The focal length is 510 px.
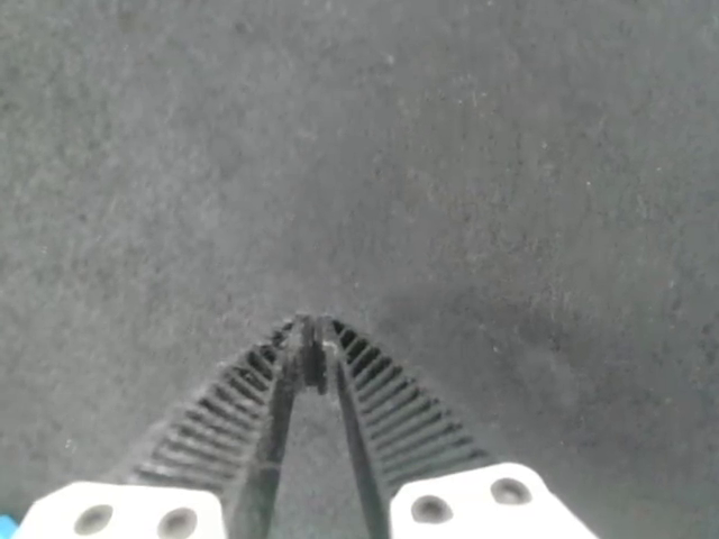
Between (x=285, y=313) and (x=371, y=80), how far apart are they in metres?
0.069

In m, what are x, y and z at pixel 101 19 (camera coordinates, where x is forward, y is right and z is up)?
(0.140, -0.069, 0.066)

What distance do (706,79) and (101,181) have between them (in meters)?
0.169

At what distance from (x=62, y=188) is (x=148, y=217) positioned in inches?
1.01

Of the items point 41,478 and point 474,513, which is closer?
point 474,513

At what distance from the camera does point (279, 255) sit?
144 millimetres

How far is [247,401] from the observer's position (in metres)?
0.099

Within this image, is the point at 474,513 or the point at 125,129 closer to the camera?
the point at 474,513

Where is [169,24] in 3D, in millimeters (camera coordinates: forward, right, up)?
(140, -50, 65)

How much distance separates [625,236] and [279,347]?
100mm

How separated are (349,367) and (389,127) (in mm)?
69

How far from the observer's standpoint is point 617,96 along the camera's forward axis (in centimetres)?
14.0

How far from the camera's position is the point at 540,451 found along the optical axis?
14.9cm

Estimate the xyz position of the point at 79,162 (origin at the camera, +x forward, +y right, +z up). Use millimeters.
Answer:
(143, -77, 28)

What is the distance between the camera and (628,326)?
0.146 m

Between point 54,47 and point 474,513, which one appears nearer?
point 474,513

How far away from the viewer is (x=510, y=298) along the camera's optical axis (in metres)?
0.145

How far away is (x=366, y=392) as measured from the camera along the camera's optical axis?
10.1 centimetres

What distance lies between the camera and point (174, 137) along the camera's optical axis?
142 mm

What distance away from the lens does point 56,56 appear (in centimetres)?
14.1

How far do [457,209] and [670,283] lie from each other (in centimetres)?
6.3
